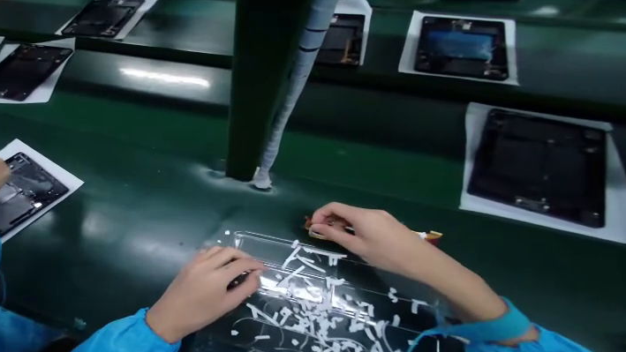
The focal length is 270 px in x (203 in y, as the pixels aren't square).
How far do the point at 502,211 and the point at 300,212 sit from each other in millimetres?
288

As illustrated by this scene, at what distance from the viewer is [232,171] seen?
16.25 inches

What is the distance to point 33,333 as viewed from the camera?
336 millimetres

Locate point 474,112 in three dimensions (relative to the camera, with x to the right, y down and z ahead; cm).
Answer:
(25.5, -14.3, 65.6)

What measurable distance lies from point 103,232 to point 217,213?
187 mm

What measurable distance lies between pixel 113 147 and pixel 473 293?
51.7 centimetres

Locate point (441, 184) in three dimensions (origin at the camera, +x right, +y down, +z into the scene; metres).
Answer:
(0.179, 0.021, 0.544)

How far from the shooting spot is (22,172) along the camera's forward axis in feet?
1.097

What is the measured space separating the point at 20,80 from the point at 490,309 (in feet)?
3.005

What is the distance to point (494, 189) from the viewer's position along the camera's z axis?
1.863 ft

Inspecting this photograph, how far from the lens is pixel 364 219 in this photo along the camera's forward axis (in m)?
0.351

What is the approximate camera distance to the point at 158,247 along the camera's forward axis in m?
0.347

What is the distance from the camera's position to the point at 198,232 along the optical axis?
1.229 feet

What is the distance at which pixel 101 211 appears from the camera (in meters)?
0.359

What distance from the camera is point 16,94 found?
1.389ft

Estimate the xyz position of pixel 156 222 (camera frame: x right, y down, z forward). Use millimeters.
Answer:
(-230, 96, 371)
